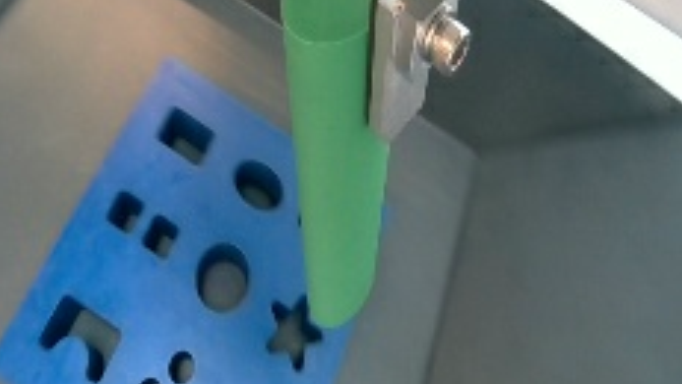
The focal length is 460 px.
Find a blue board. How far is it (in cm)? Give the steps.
Pixel: (166, 326)
Edges: (72, 222), (335, 376)
Size in the image = √((335 − 72)² + (376 − 222)²) = 305 px
Physical size ≈ 22.6 cm
Depth = focal length × physical size ÷ size in the image = 460 × 22.6 ÷ 305 = 34.1 cm
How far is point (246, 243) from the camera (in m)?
0.383
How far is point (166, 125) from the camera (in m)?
0.407
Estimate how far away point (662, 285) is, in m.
0.346
